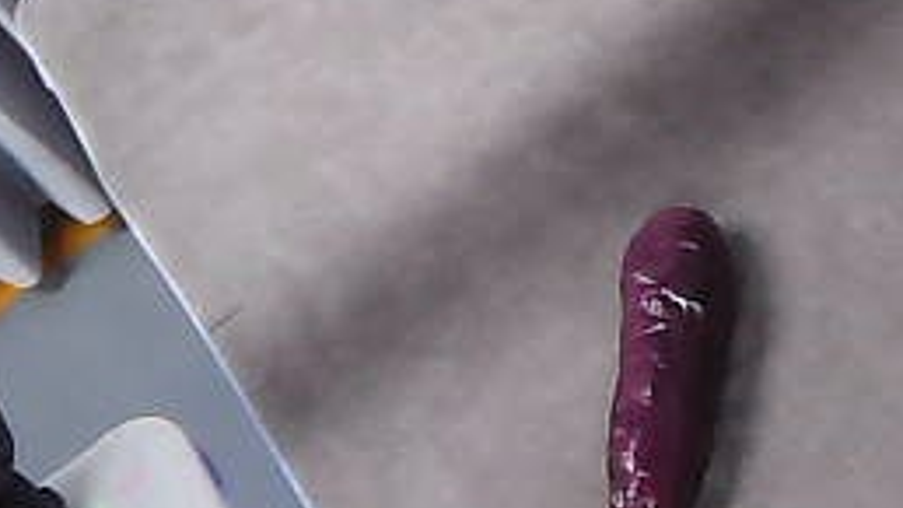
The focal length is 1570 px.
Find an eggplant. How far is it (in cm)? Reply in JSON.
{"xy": [680, 282], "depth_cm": 57.9}
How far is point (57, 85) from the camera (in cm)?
84.9
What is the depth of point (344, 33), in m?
0.79
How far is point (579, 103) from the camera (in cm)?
70.1
